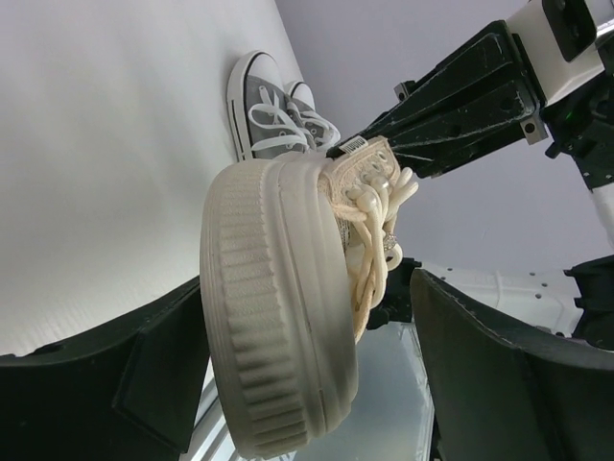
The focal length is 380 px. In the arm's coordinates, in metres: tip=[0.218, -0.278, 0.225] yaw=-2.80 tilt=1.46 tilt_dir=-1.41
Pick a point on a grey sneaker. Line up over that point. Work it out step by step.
Grey sneaker: pixel (265, 133)
Spot straight below the gripper: (45, 336)
Gap right in the image ≈ 0.149 m
Gap up in the image ≈ 0.269 m
Image right, in the arm's axes = (cos(yaw), sin(yaw)) = (cos(-2.80), sin(-2.80)) = (-0.942, -0.335)
Image up, in the arm's axes = (-sin(yaw), cos(yaw)) = (0.335, -0.942)
Move = gap right × image right + gap up × image up = 0.149 × (-0.942, -0.335) + 0.269 × (0.335, -0.942) = (-0.050, -0.303) m
Goal = tip + move = (0.218, -0.278) + (-0.050, -0.303) = (0.168, -0.581) m
Distance to move = √((-0.050)² + (-0.303)²) = 0.307 m
Already lined up (within 0.02 m)? 0.307 ≥ 0.02, so no
